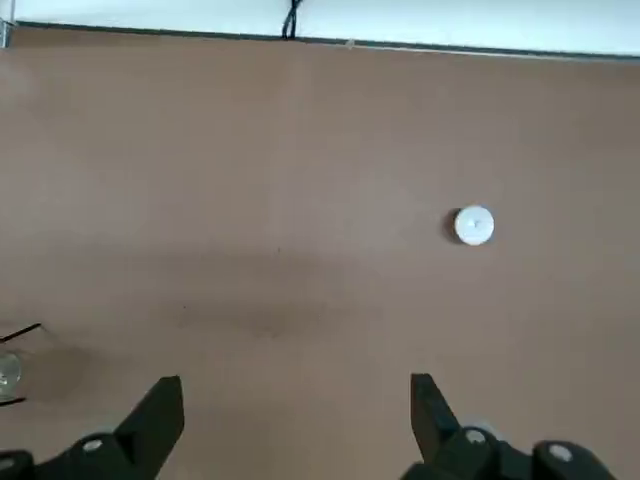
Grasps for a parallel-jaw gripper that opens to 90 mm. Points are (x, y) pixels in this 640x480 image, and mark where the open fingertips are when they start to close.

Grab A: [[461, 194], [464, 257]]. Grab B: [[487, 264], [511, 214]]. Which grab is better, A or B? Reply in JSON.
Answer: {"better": "A", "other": "misses"}

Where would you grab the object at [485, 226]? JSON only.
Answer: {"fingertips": [[465, 200], [470, 250]]}

